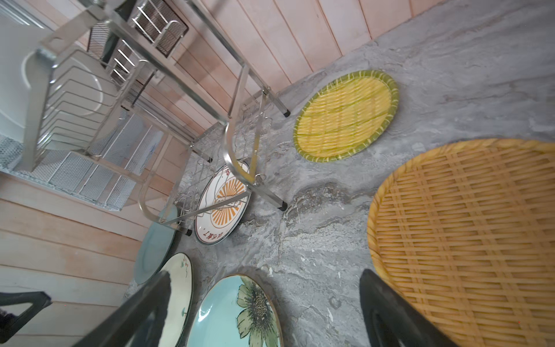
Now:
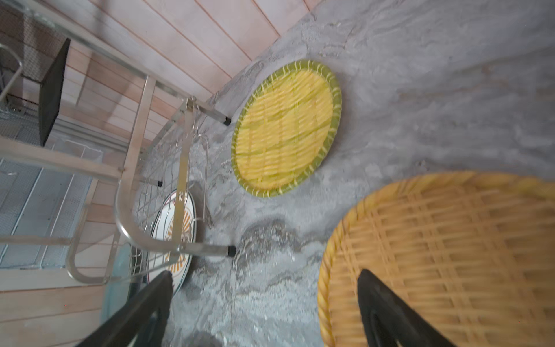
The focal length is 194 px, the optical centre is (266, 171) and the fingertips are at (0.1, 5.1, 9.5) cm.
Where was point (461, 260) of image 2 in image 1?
[482, 196]
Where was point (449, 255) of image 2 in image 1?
[473, 193]
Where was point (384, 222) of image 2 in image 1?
[426, 174]
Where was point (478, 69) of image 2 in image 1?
[507, 84]
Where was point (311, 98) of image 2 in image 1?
[371, 97]
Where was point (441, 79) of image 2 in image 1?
[479, 89]
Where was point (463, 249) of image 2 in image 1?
[485, 188]
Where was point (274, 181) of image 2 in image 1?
[332, 152]
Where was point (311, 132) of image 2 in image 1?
[369, 119]
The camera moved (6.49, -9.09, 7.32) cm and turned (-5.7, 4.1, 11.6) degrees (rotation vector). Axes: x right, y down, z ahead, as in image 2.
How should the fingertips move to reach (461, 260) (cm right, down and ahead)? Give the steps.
Match in image 1: (482, 196)
Lens distortion: small
Corrected for the turn = (482, 196) rotated by (5.7, -4.1, -11.6) degrees = (452, 136)
Disparity in y = 136 - 260 = -124 px
Pixels from centre = 136 - 171 = -35 px
Depth = (focal length * move down - pixels from centre * move ahead) / disparity = (194 * (-9.09) - (-35) * 7.32) / (-124) = (-1763.46 - (-256.2)) / (-124) = -1507.26 / (-124) = 12.2 cm
Right of the camera: about 12.3 cm
Down from the camera: about 5.2 cm
From the fingertips = (right, down, depth) - fingertips = (12.3, 5.2, 12.2) - (0.1, 5.1, 9.5) = (12.2, 0.1, 2.7) cm
Between the fingers? no
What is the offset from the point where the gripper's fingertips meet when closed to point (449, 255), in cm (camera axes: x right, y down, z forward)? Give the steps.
Match in image 1: (473, 193)
Lens distortion: small
Corrected for the turn = (473, 193) rotated by (5.7, -4.1, -11.6) degrees = (444, 135)
Disparity in y = 135 - 255 = -120 px
Pixels from centre = 135 - 171 = -36 px
Depth = (focal length * move down - pixels from centre * move ahead) / disparity = (194 * (-9.09) - (-36) * 7.32) / (-120) = (-1763.46 - (-263.52)) / (-120) = -1499.94 / (-120) = 12.5 cm
Right of the camera: about 11.8 cm
Down from the camera: about 5.1 cm
From the fingertips = (right, down, depth) - fingertips = (11.8, 5.1, 12.5) - (0.1, 5.1, 9.5) = (11.7, 0.0, 3.0) cm
Between the fingers? no
